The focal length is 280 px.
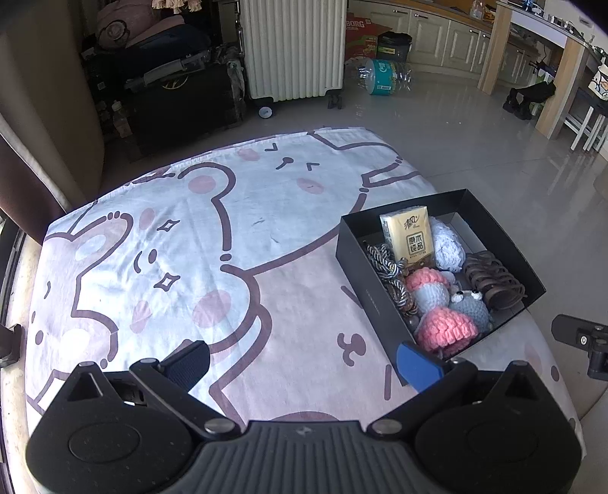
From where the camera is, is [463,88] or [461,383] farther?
[463,88]

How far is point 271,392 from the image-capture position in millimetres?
258

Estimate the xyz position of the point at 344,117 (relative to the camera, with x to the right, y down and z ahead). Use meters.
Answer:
(0.152, -0.578, 0.899)

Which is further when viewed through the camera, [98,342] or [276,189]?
[276,189]

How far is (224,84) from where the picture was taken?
2.312 ft

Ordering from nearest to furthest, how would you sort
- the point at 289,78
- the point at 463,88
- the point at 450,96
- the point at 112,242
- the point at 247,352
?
the point at 247,352, the point at 112,242, the point at 289,78, the point at 450,96, the point at 463,88

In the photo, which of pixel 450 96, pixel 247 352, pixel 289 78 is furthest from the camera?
pixel 450 96

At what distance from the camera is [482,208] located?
1.012ft

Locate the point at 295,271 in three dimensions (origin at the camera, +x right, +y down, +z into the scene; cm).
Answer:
(-0.8, -0.8, 33.3)

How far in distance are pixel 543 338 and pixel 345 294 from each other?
29.5cm

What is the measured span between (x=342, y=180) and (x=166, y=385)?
411 millimetres

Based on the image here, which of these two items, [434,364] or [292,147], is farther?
[292,147]

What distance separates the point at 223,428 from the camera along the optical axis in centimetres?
6.0

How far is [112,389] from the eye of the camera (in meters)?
0.07

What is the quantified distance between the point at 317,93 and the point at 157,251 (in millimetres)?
858

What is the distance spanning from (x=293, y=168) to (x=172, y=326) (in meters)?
0.31

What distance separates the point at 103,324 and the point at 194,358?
0.888ft

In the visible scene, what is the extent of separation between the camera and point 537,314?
1.593ft

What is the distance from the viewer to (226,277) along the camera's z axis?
1.079 feet

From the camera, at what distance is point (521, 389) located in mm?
71

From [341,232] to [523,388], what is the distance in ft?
0.81

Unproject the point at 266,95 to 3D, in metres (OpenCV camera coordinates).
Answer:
(-0.126, -0.630, 0.831)

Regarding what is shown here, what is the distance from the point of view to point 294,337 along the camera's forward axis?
11.38 inches
